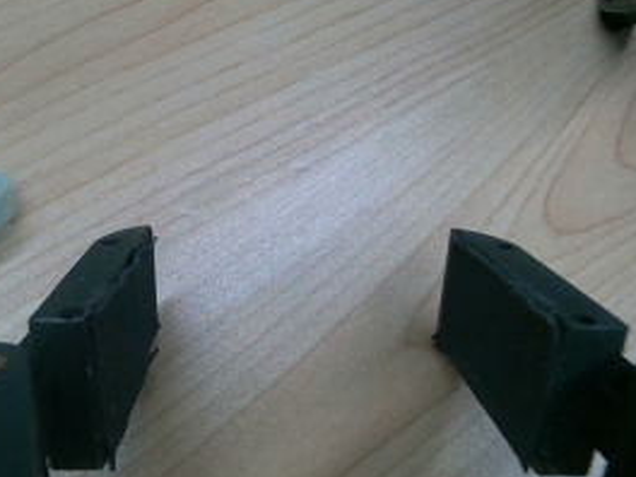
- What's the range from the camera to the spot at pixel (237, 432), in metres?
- Approximately 0.096 metres.
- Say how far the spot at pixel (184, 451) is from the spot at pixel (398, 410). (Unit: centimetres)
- Just about 4.1 centimetres.
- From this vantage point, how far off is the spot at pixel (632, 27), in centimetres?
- Its depth is about 16.7 centimetres.
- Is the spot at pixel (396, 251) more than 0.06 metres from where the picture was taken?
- Yes
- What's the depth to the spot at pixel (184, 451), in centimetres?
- 9.3 centimetres from the camera.
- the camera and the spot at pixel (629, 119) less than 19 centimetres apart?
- Yes
